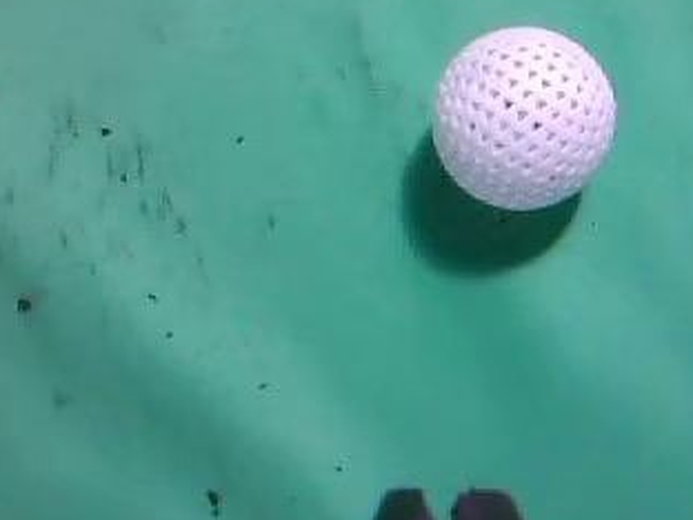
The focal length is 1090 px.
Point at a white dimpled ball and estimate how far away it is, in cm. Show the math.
Location: (525, 105)
Edge pixels: (482, 200), (564, 37)
Size in the image = √((564 − 482)² + (200 − 37)²) = 182 px
Actual size ≈ 3.9 cm
Distance = focal length × actual size ÷ size in the image = 1090 × 3.9 ÷ 182 = 23.4 cm
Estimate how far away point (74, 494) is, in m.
0.26
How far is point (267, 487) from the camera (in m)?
0.26
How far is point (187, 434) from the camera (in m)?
0.26
